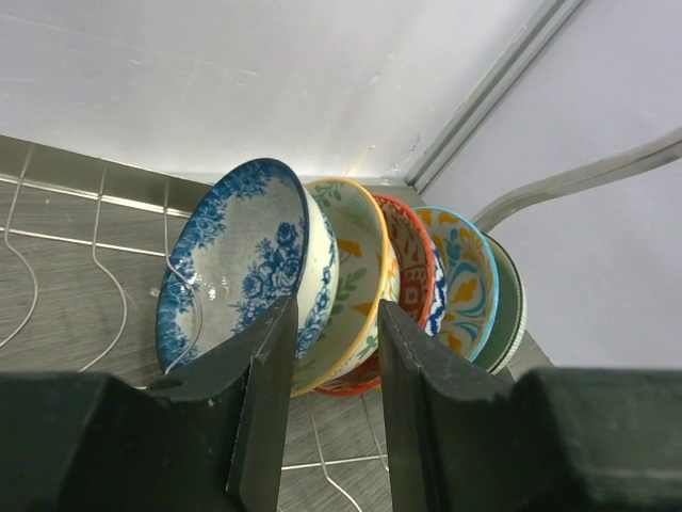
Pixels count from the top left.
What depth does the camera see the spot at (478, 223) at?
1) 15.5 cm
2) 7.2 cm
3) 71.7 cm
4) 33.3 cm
4
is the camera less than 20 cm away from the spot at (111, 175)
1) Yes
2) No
2
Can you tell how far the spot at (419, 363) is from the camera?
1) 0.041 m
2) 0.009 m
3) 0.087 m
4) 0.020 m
3
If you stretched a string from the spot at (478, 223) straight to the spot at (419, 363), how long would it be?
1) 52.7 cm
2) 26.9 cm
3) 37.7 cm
2
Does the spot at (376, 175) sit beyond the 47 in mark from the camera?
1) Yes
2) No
2
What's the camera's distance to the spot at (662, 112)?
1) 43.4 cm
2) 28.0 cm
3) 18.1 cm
1
